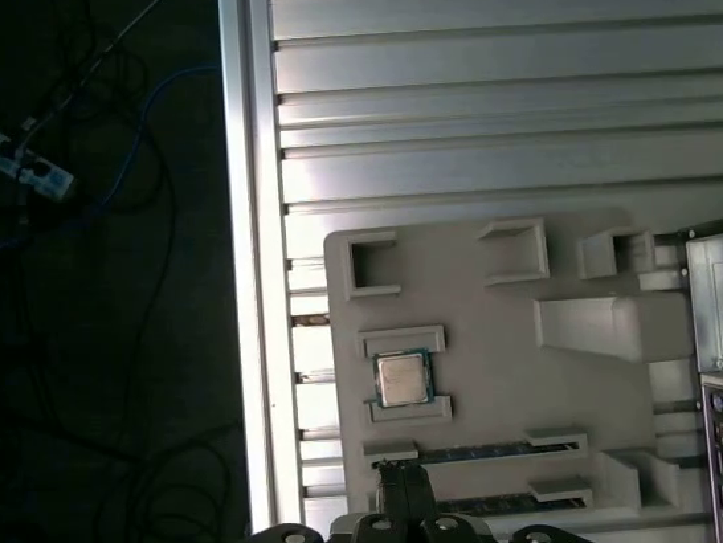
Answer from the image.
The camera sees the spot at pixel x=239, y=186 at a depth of 0.376 m.
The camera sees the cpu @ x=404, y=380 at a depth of 0.349 m.
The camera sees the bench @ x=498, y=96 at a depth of 0.383 m.
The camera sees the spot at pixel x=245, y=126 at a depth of 0.379 m.
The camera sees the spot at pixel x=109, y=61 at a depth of 1.249 m.
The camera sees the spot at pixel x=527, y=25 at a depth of 0.386 m.
